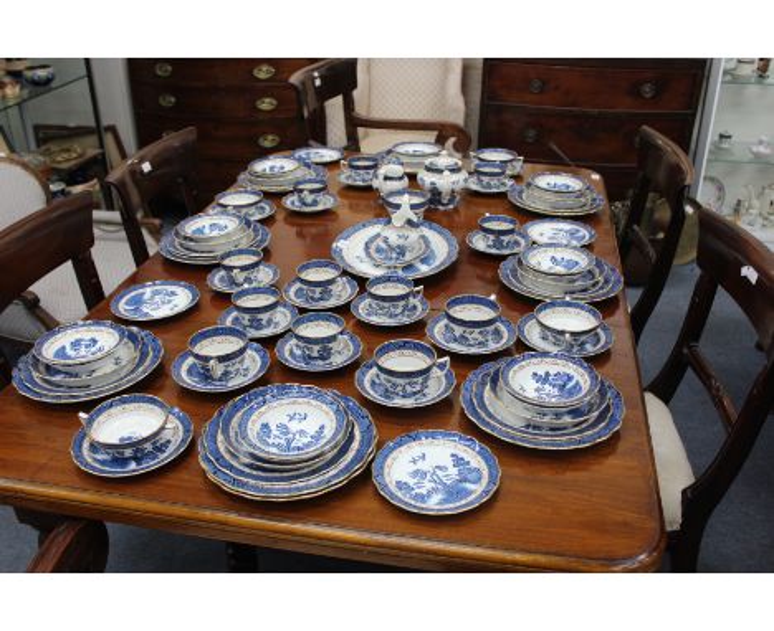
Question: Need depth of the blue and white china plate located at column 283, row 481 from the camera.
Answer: 1.71 m

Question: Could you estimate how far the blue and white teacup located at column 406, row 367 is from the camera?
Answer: 1.96 m

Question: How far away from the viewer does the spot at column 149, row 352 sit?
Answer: 2.02 m

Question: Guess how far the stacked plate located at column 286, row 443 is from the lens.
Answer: 1.78 m

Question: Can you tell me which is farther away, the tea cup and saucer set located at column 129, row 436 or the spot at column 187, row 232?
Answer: the spot at column 187, row 232

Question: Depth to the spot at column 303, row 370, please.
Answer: 1.97 m

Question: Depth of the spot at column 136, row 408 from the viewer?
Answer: 1.87 m

